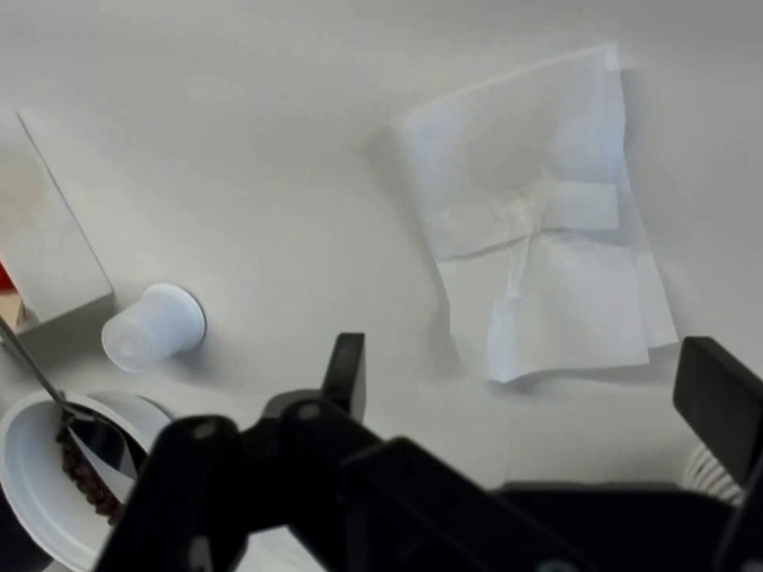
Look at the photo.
the upturned white cup aperture needed: 4.2 centimetres
white table (x, y): x=263, y=183
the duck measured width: No duck visible
